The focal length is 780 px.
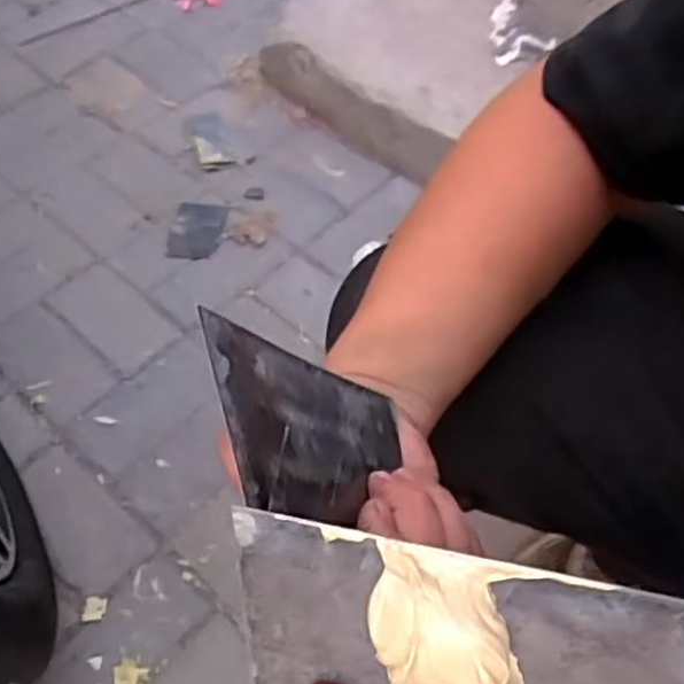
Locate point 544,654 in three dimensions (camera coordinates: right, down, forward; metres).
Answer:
(0.056, 0.086, 0.211)

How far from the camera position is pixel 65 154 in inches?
47.83

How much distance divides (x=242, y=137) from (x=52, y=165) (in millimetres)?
286

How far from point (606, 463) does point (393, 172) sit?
0.757 metres

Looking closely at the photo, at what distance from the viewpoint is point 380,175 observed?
1.129 metres

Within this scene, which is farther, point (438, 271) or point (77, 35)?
point (77, 35)

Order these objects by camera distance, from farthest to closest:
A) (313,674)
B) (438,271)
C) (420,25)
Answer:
(420,25) > (438,271) > (313,674)

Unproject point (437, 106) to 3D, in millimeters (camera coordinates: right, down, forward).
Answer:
(132, -322, 1069)

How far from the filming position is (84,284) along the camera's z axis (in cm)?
107.9

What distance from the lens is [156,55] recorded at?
4.369ft

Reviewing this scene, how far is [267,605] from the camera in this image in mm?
230

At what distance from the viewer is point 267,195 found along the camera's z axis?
1.137m

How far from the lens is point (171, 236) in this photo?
1.105 m

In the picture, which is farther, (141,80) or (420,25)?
(141,80)

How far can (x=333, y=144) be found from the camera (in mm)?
1171

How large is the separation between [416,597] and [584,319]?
295mm

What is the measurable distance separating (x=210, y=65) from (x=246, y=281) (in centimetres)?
47.3

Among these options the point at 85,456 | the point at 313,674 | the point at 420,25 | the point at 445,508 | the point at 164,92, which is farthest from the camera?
the point at 164,92

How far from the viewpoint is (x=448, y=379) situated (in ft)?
1.232

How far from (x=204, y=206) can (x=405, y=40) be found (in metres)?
0.380

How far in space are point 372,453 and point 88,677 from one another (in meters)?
0.601

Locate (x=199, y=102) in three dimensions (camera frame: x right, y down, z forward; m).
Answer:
(-0.228, -0.384, 1.278)

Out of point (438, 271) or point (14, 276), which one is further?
point (14, 276)
